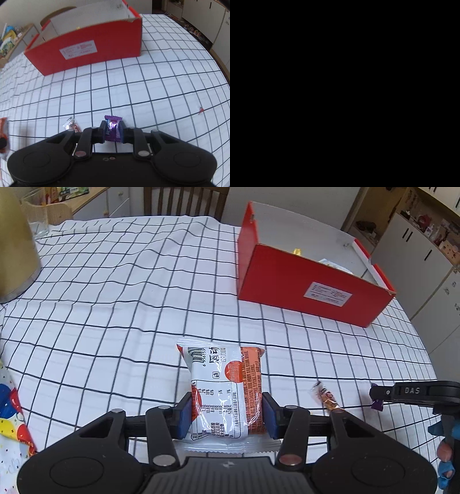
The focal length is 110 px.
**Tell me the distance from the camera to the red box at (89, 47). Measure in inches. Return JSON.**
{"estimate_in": 8.0}

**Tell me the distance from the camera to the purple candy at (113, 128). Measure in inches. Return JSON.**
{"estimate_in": 5.4}

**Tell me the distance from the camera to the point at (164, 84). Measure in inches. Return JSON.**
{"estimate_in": 7.9}

